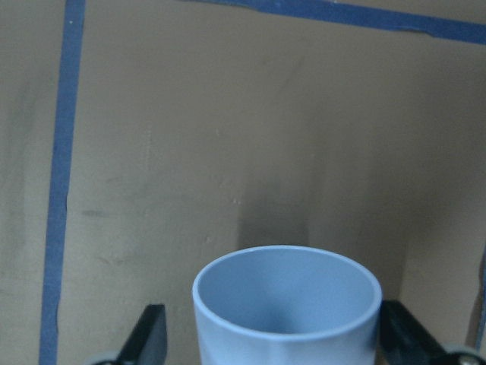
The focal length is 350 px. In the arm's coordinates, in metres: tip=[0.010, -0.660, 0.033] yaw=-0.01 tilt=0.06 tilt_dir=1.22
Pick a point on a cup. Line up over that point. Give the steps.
Cup: at (287, 304)
Spot straight below the gripper: (270, 310)
Gap right in the image ≈ 0.010 m
Gap up in the image ≈ -0.005 m
Image right, in the arm's axes = (cos(yaw), sin(yaw)) = (cos(-0.01), sin(-0.01)) = (1.000, -0.010)
Image up, in the arm's axes = (-sin(yaw), cos(yaw)) = (0.010, 1.000)
Move = gap right * image right + gap up * image up = 0.010 * (1.000, -0.010) + (-0.005) * (0.010, 1.000) = (0.010, -0.005) m
Target = tip + move = (0.010, -0.660) + (0.010, -0.005) = (0.020, -0.665) m
Distance to move = sqrt(0.010^2 + (-0.005)^2) = 0.011 m
Lined up before the move (within 0.02 m)? 0.011 < 0.02, so yes
